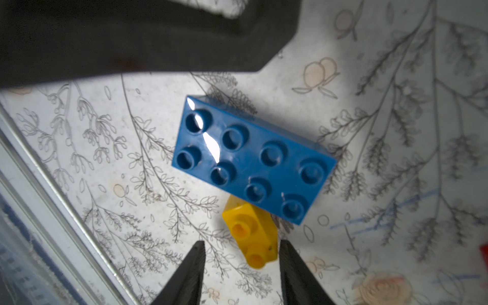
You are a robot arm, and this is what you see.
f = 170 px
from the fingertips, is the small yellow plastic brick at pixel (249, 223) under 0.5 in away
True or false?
False.
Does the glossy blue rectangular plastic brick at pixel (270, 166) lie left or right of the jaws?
Right.
